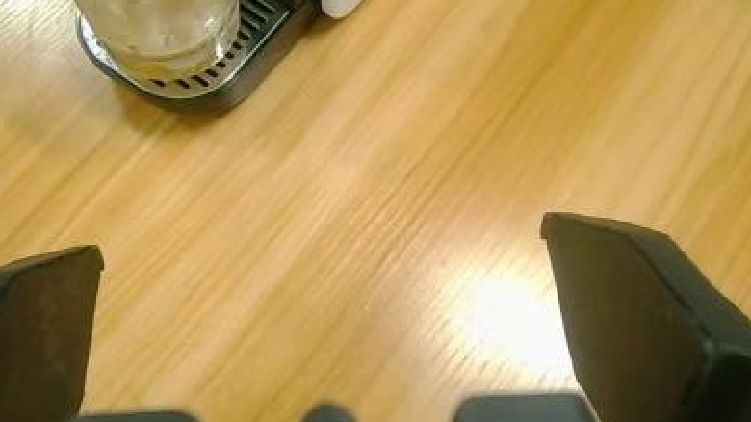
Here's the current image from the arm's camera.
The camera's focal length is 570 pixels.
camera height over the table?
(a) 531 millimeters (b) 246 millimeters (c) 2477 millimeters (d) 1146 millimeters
b
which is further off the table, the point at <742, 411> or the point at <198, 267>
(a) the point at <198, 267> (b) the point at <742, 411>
b
